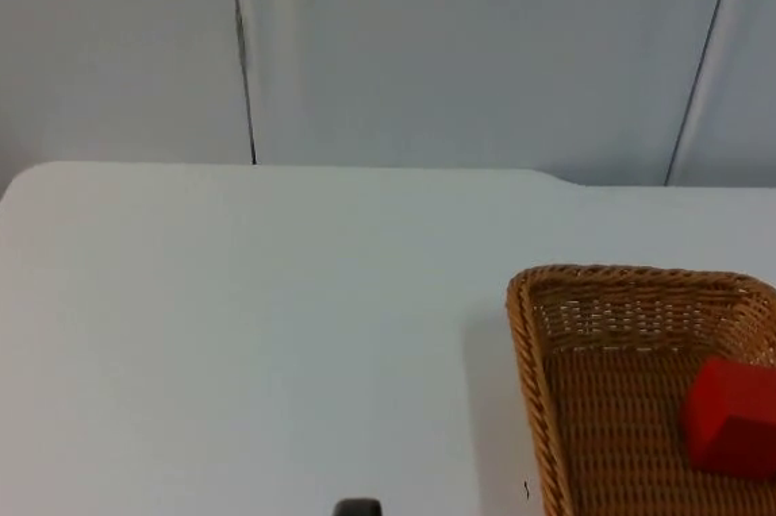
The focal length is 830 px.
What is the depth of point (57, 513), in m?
0.487
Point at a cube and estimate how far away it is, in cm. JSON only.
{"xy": [744, 415], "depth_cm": 47.2}
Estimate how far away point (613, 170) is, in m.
0.801
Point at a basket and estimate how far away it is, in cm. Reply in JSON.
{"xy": [623, 274], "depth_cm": 56.7}
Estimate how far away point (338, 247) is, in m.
0.691
